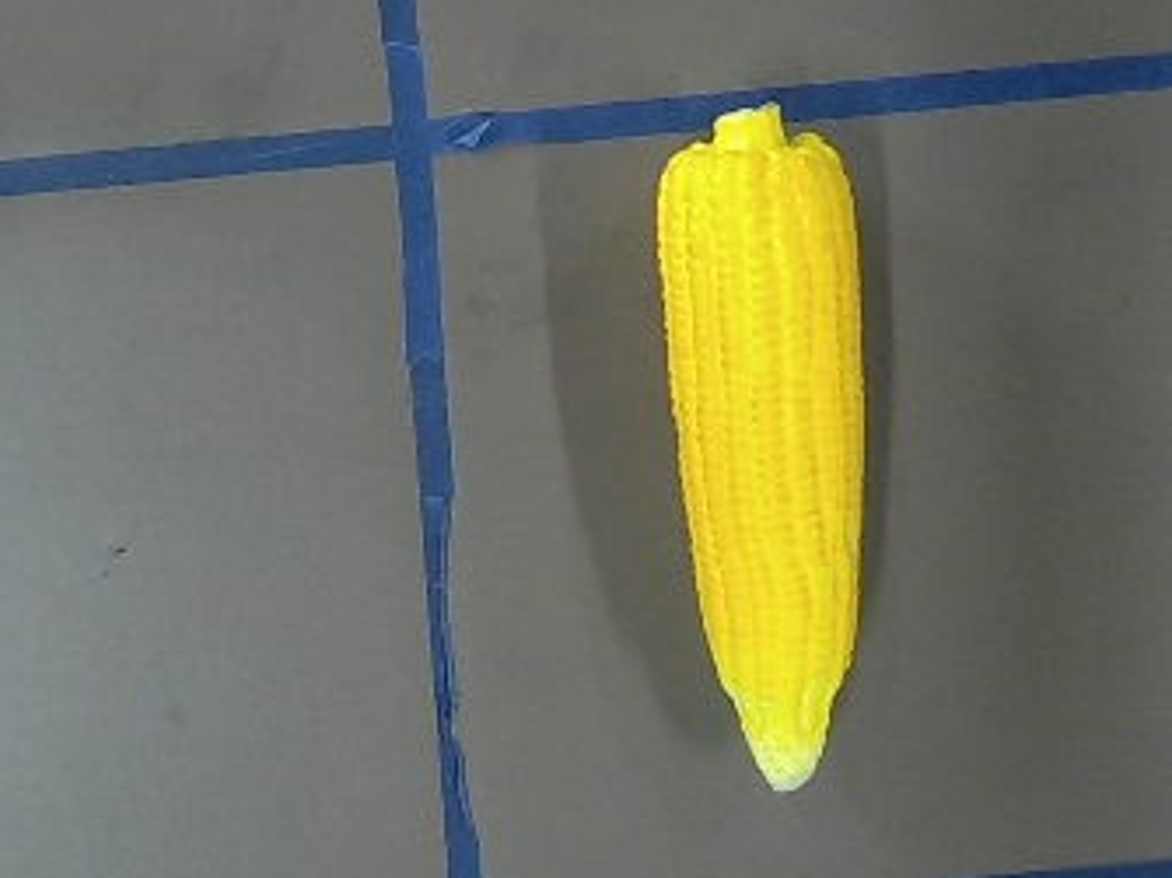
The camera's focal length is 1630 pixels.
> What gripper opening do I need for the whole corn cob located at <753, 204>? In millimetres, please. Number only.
47
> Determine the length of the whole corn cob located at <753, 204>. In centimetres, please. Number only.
18.7
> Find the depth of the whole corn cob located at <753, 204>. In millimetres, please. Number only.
410
